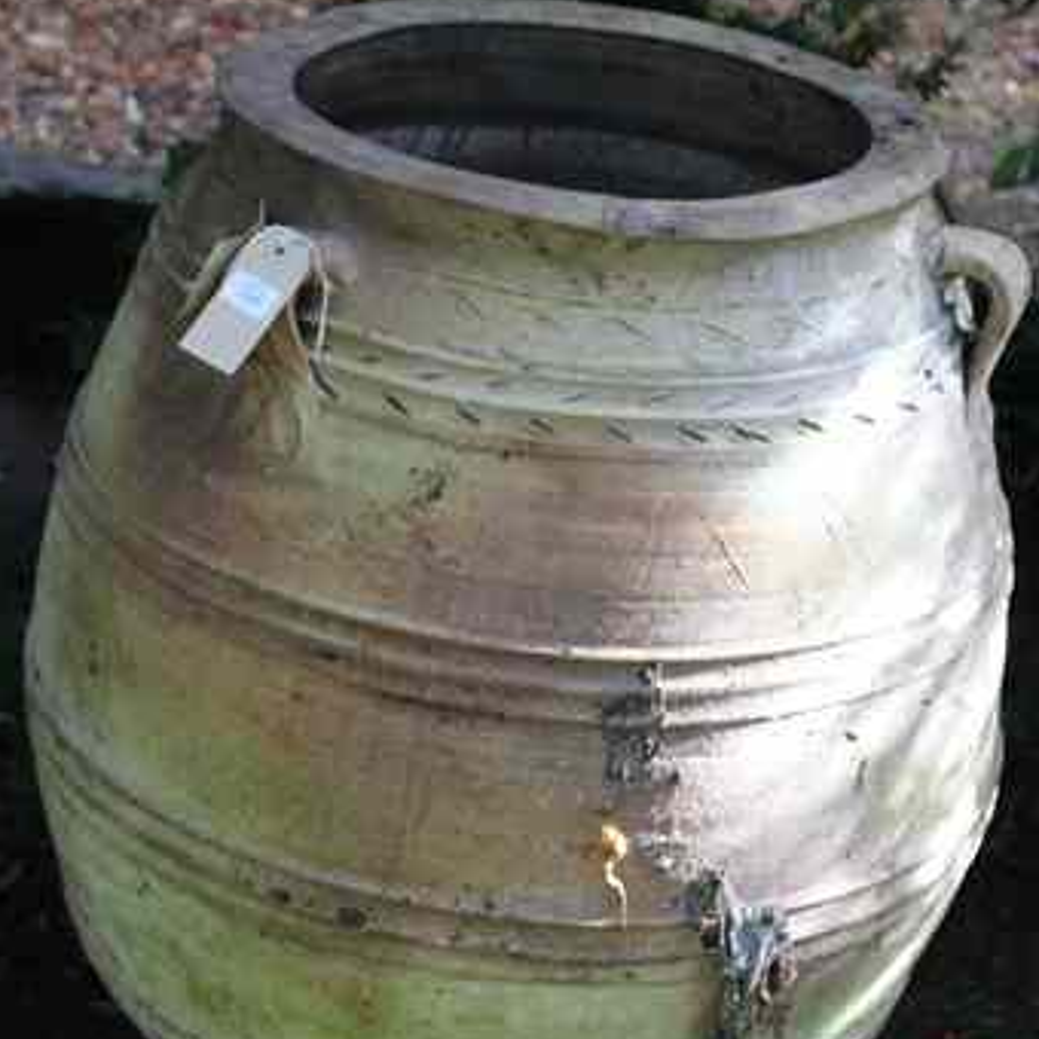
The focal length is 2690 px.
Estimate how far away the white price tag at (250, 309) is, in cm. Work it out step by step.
Edge pixels: (300, 232), (198, 363)
True span ≈ 14.6 cm
Span in the image = sqrt((300 - 198)^2 + (363 - 232)^2) = 166 px
Distance = focal length * true span / span in the image = 2690 * 14.6 / 166 = 236.6 cm
